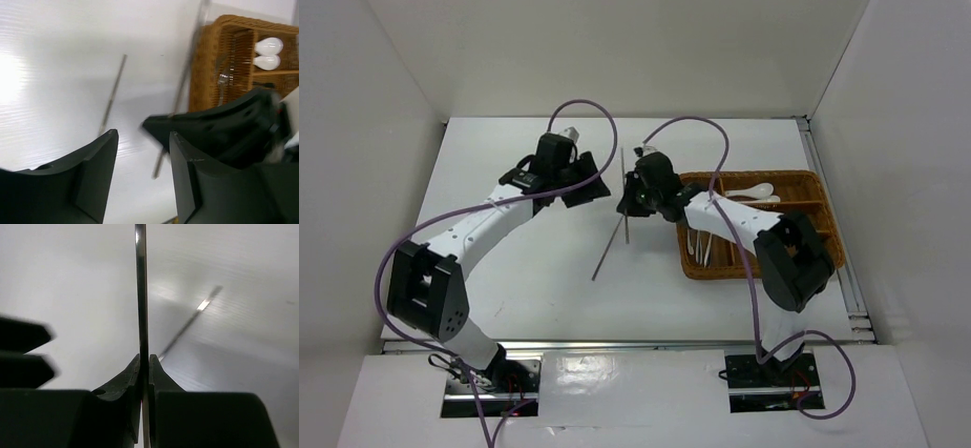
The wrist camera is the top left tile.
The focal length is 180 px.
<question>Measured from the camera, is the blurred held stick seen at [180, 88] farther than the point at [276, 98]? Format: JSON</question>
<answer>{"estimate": true}</answer>
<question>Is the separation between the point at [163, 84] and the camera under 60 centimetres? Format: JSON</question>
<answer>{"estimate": true}</answer>
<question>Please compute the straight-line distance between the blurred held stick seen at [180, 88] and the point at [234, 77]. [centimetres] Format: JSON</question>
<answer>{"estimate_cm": 13.8}</answer>
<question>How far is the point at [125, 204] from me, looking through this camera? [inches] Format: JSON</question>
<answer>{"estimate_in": 13.7}</answer>
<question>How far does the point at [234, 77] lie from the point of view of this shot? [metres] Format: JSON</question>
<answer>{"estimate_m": 0.404}</answer>
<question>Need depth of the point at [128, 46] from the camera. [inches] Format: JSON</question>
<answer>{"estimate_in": 11.3}</answer>
